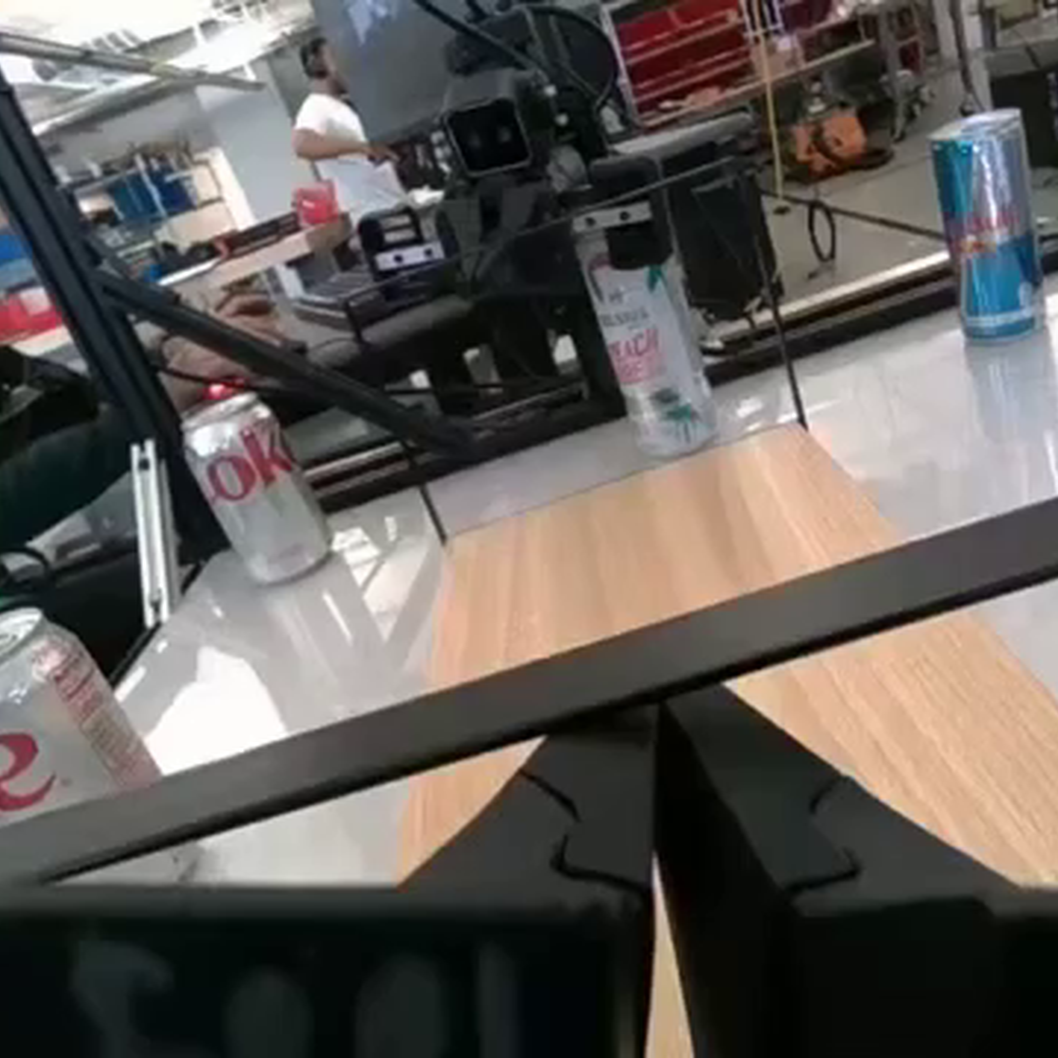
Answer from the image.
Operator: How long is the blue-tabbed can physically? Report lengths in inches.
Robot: It's about 5.6 inches long.
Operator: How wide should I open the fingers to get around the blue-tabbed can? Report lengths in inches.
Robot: Somewhere near 2.0 inches.
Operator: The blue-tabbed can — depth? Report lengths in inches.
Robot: About 22.9 inches.
